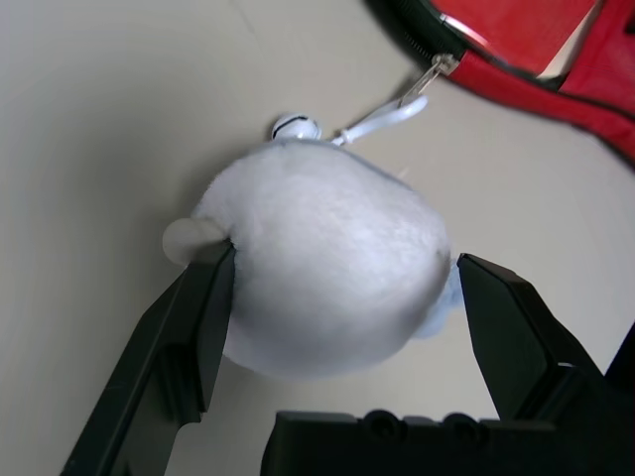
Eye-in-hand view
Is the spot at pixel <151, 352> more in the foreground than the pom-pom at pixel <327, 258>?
yes

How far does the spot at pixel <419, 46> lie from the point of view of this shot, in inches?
In camera coordinates, the spot at pixel <419, 46> has a depth of 7.7 in.

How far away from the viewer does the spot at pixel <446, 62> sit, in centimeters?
The spot at pixel <446, 62> lies at roughly 19.2 cm from the camera.

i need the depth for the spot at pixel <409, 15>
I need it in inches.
The range from the camera to the spot at pixel <409, 15> is 7.3 in.

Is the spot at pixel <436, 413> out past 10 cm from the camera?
yes

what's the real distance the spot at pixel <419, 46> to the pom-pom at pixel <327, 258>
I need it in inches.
The pom-pom at pixel <327, 258> lies at a distance from the spot at pixel <419, 46> of about 5.4 in.

